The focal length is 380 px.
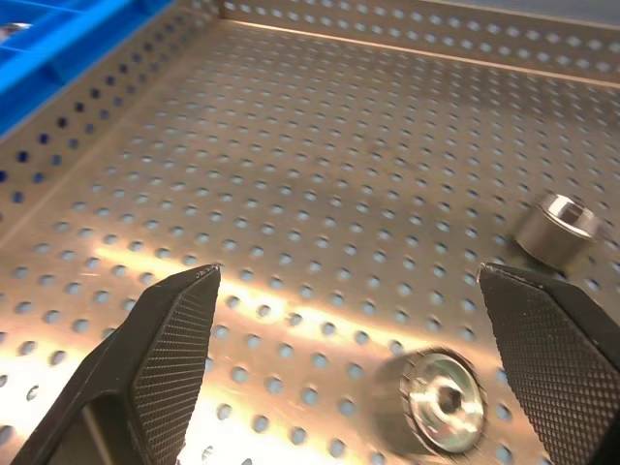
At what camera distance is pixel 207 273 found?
9.5cm

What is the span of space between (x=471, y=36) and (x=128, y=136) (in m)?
0.337

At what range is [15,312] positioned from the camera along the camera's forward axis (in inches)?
8.05

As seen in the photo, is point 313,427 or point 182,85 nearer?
point 313,427

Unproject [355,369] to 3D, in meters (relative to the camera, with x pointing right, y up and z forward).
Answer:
(0.025, -0.068, 0.190)

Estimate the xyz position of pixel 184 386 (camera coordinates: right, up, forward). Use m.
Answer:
(-0.025, -0.032, 0.079)

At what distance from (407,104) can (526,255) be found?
0.545 ft

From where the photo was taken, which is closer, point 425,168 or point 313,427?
point 313,427

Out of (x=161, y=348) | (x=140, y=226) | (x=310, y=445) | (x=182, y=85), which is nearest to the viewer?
(x=161, y=348)

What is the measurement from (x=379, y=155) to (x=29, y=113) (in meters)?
0.233

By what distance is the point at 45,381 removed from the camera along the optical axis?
18.5 cm

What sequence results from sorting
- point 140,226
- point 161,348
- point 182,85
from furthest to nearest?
point 182,85
point 140,226
point 161,348

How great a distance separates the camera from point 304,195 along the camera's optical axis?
262 millimetres

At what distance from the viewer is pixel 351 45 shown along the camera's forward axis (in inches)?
15.48

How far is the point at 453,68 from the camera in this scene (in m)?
0.369

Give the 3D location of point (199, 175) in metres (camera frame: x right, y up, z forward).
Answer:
(-0.075, 0.040, 0.271)

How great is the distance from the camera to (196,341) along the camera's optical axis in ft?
0.285

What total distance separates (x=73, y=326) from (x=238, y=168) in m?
0.144

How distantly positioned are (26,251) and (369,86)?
0.963ft

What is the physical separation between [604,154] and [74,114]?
399 mm

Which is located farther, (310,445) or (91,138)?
(91,138)

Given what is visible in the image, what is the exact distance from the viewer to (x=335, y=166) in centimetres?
28.1

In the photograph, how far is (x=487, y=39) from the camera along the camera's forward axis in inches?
14.86
